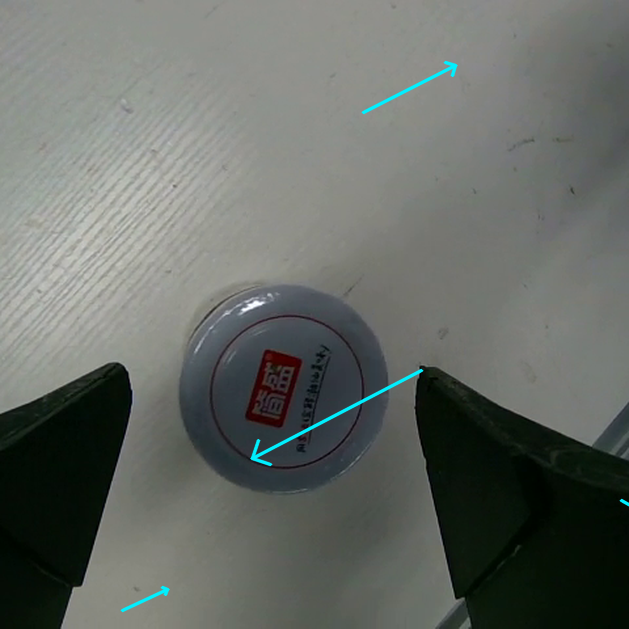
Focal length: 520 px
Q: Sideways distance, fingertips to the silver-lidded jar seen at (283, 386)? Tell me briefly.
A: 0.004 metres right or so.
